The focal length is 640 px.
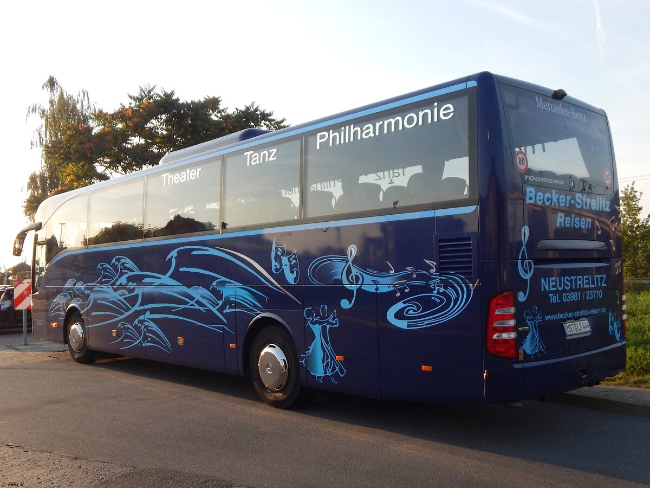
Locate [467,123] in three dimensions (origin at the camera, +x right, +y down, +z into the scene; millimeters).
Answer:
(1308, -1109, 5891)

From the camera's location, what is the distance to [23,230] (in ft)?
46.6

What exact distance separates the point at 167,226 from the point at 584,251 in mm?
6089

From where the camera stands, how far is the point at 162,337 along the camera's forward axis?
396 inches

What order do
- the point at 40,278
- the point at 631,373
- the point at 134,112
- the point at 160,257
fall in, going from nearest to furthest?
the point at 631,373 → the point at 160,257 → the point at 40,278 → the point at 134,112

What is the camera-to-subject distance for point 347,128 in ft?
23.4

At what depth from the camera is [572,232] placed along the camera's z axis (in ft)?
20.8

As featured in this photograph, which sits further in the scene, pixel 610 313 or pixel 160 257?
pixel 160 257

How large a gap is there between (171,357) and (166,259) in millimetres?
1504

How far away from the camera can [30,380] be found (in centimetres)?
1027

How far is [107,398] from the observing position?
8.68m

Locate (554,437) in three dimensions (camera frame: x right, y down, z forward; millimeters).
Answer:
(2212, 1862, 6176)

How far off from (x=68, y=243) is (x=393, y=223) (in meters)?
8.61

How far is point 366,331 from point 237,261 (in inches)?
97.3

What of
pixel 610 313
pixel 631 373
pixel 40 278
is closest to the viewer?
pixel 610 313

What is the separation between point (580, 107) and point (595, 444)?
11.3 feet

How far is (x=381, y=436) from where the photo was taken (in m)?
6.43

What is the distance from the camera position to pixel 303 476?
5.14 m

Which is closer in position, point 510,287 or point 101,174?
point 510,287

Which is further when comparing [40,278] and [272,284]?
[40,278]

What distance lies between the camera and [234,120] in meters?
24.9

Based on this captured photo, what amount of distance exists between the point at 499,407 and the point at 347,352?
2.07m

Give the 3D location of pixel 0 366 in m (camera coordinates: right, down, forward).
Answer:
(-6.10, 2.29, 12.02)
